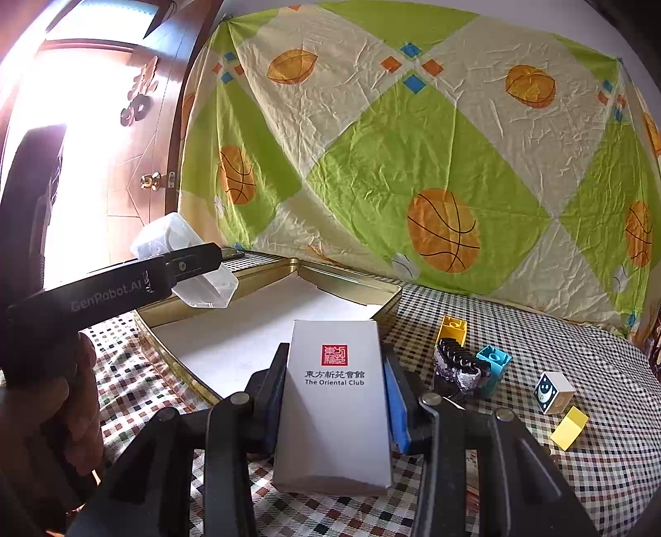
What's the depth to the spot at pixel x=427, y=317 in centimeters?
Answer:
38.7 cm
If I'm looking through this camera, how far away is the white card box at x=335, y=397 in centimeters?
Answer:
8.9 cm
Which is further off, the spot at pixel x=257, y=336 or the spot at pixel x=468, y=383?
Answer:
the spot at pixel x=257, y=336
